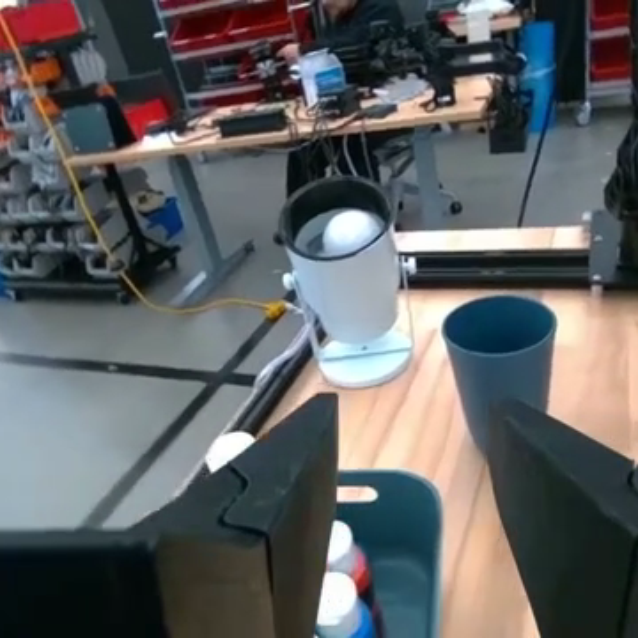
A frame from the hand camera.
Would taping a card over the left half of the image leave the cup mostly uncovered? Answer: Yes.
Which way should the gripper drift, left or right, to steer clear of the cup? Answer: Left.
